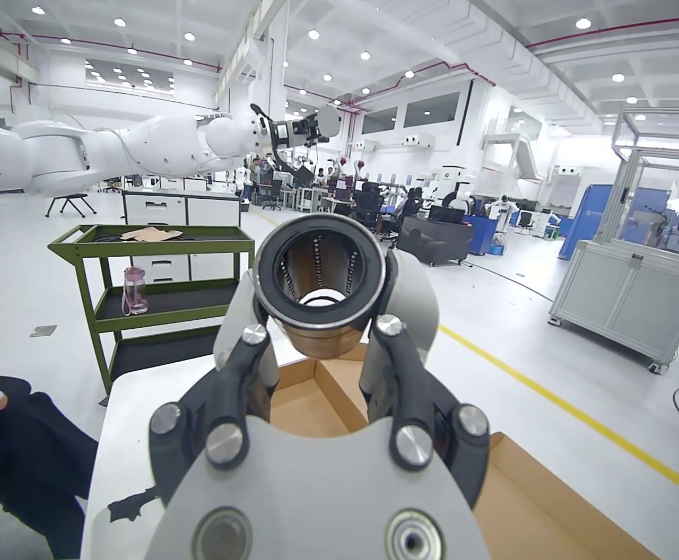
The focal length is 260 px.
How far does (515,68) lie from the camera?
3444 mm

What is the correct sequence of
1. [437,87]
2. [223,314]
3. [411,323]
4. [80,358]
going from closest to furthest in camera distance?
[411,323] → [223,314] → [80,358] → [437,87]

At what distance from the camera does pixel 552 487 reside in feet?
1.262

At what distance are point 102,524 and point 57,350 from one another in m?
1.712

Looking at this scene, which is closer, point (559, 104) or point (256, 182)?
point (559, 104)

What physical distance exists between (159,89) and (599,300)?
898.5cm

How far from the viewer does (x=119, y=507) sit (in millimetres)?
276

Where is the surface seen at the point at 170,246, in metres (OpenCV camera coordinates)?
(-0.634, -0.089, 0.986)

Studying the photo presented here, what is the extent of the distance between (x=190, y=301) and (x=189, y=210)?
0.764 m

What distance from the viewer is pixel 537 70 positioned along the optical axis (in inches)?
136.76

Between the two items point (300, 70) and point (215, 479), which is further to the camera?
point (300, 70)

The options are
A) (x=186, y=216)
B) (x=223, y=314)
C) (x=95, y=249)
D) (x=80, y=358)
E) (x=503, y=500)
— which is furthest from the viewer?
(x=186, y=216)

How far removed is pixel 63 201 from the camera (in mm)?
4235

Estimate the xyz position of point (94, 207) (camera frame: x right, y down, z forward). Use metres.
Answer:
(-4.018, -1.054, 4.128)

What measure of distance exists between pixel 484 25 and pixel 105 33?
6908 mm

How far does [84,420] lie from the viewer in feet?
3.318

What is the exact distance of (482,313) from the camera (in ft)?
7.718

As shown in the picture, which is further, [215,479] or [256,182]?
[256,182]

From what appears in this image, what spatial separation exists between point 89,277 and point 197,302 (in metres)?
1.760

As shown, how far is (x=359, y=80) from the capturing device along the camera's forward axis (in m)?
5.850

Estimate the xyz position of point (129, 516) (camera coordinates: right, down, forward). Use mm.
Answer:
(-250, 308, 282)

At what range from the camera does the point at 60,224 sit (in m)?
3.423

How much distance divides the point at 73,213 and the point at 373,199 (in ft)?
16.618
